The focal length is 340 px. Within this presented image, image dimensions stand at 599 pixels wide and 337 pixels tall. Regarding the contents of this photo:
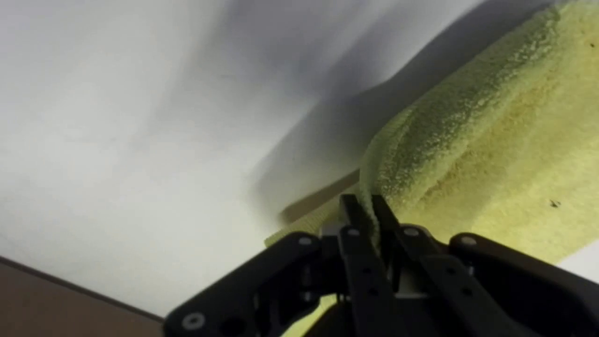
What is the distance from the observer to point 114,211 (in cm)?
22.2

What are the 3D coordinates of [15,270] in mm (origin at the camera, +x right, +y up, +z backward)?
(-201, -71, -241)

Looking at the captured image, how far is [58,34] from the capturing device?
6.50 inches

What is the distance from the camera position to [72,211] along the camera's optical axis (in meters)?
0.222

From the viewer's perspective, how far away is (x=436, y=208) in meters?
0.198

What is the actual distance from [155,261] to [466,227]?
21.1 centimetres

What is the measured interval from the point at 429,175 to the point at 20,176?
236 mm

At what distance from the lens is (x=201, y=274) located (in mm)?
255

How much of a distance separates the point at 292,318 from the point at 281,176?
0.349 ft

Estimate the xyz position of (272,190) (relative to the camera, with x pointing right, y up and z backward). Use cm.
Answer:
(-1.8, -1.3, -21.6)

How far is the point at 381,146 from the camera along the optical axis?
0.175 meters

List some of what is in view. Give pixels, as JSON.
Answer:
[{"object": "blurred brownish bar", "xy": [318, 201]}]

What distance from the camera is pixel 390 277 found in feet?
0.432

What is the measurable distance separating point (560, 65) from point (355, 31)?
9.8 cm

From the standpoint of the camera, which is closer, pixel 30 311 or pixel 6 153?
pixel 6 153

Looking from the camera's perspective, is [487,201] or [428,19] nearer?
[428,19]

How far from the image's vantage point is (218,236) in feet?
0.773
